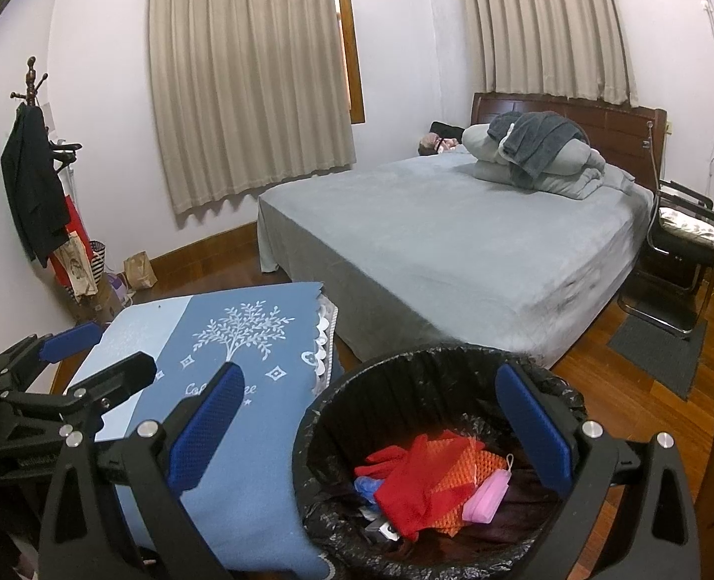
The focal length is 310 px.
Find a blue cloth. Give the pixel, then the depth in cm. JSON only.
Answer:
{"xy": [250, 353], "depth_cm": 49.3}

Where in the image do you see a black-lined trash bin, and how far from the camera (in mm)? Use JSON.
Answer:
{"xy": [469, 368], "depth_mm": 416}

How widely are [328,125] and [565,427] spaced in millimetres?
2570

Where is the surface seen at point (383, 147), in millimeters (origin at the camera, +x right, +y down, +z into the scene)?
(237, -1341, 2647)

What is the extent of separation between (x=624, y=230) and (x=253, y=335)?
4.748 feet

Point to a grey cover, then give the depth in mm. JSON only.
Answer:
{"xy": [469, 254], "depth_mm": 769}

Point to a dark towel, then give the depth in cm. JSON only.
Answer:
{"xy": [539, 149], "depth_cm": 109.7}

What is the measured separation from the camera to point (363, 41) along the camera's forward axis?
2059mm

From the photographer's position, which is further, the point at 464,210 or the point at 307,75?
the point at 307,75

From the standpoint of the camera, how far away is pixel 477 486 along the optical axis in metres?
0.32

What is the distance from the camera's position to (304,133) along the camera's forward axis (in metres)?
2.15

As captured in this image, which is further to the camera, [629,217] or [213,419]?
[629,217]

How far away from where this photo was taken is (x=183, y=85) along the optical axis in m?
1.52

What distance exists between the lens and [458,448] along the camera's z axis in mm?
351

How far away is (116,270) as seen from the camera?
6.108 feet

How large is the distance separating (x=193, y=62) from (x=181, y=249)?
142.4 cm

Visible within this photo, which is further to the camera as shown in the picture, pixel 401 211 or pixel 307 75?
pixel 307 75

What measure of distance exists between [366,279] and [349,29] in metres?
2.48

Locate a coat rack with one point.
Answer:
(31, 79)

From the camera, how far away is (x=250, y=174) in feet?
6.96

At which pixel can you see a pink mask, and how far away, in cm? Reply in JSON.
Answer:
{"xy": [486, 500], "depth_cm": 28.1}

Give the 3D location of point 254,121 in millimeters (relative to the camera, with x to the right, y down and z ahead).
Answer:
(-782, -1244, 1931)

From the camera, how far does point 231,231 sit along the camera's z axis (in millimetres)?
2234
